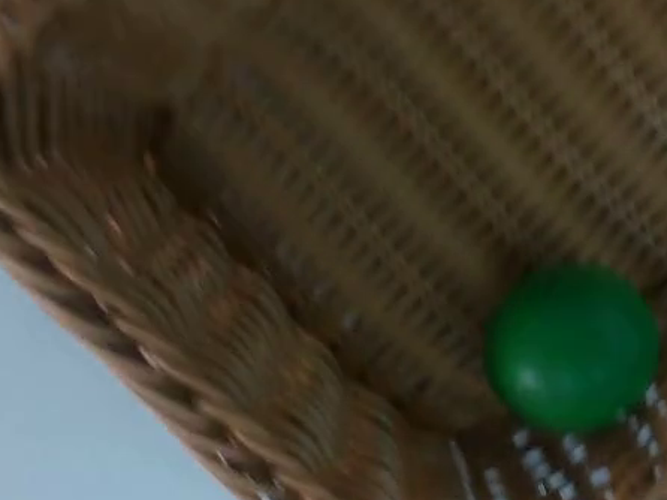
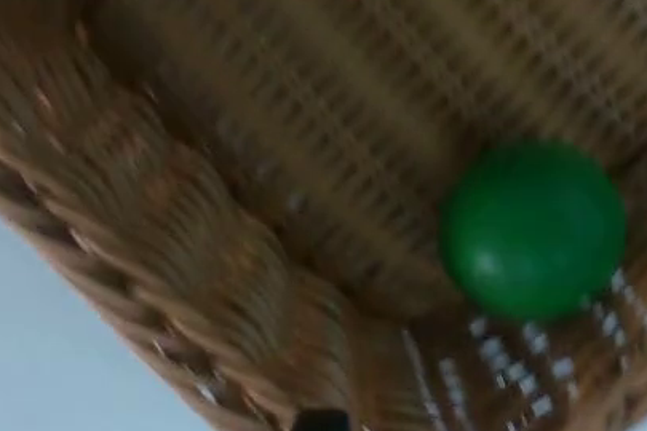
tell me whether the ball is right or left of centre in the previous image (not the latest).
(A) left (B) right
B

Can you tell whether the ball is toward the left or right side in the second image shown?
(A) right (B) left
A

